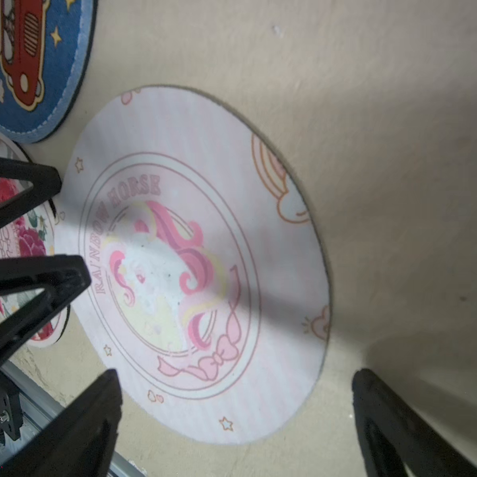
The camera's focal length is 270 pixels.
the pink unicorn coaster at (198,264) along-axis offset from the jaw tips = 49 mm
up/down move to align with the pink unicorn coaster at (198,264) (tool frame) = Up 18 mm
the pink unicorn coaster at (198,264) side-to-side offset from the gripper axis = Left 20 mm
